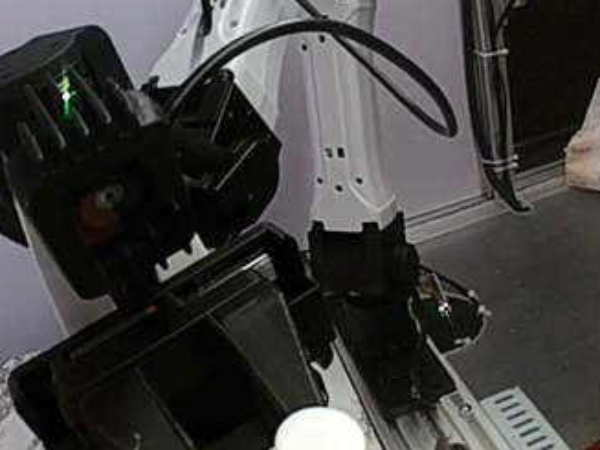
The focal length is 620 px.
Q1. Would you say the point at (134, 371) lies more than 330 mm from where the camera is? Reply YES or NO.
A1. NO

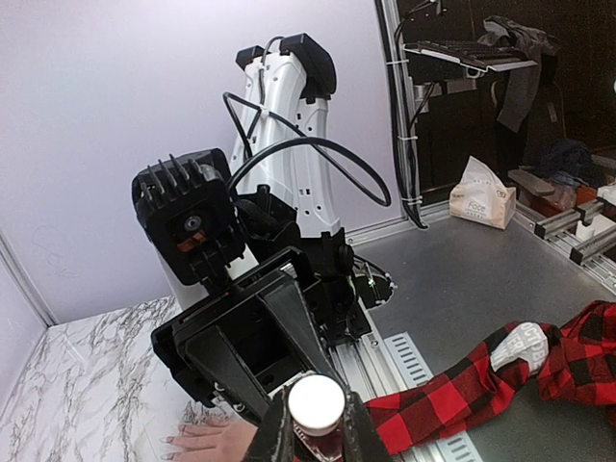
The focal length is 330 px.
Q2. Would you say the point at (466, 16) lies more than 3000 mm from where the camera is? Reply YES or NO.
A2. NO

